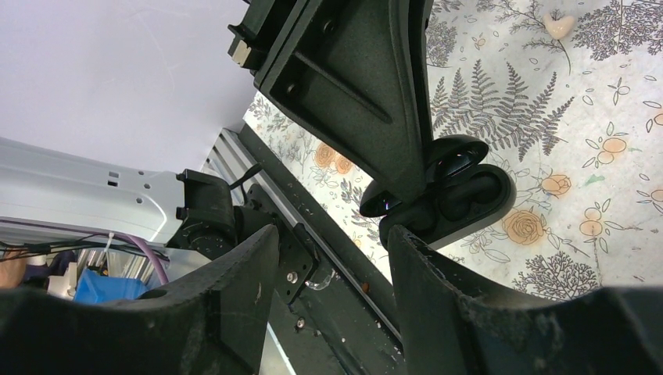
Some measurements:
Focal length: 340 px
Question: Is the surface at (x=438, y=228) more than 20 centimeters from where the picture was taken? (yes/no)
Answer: no

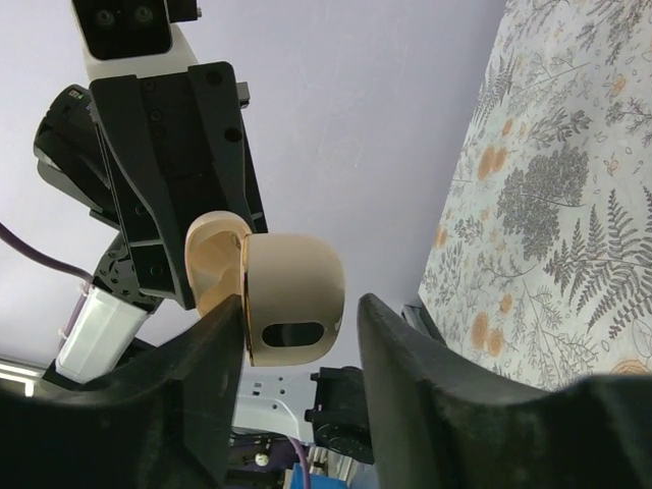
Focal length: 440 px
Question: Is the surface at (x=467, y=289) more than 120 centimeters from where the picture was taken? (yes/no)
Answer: no

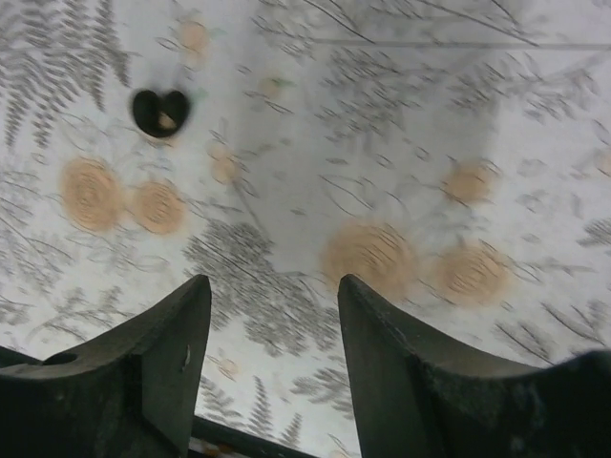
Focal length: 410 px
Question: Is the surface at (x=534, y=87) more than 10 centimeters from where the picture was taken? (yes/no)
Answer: yes

